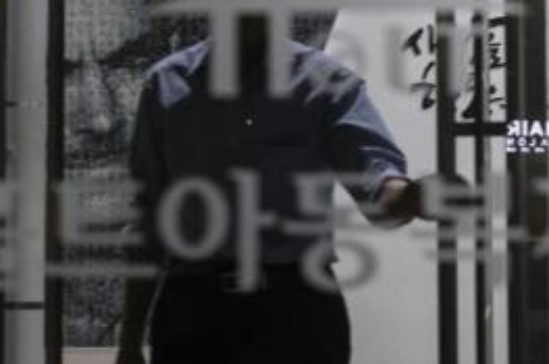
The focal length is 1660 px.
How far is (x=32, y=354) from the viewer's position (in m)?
3.15

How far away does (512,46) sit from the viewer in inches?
120

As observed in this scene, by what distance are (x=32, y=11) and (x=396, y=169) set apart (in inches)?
29.7

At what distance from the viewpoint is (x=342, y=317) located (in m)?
3.02

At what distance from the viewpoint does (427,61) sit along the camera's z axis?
2.92 metres

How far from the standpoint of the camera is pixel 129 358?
10.1ft

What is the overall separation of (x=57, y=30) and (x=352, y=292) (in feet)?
2.42

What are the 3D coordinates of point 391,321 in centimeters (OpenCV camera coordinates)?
(22, 25, 304)

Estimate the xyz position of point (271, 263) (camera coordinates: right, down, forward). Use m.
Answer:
(-0.01, 0.14, 2.93)

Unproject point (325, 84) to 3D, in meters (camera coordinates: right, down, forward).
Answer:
(0.09, -0.17, 2.92)

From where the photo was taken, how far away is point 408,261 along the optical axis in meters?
2.98

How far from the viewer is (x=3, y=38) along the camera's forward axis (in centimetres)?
314

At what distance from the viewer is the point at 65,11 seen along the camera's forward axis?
311cm

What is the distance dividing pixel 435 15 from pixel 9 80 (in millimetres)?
821

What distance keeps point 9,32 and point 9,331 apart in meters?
0.56

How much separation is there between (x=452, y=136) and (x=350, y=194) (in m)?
0.22

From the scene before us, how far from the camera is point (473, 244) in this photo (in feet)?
9.74

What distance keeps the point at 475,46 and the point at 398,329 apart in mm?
538
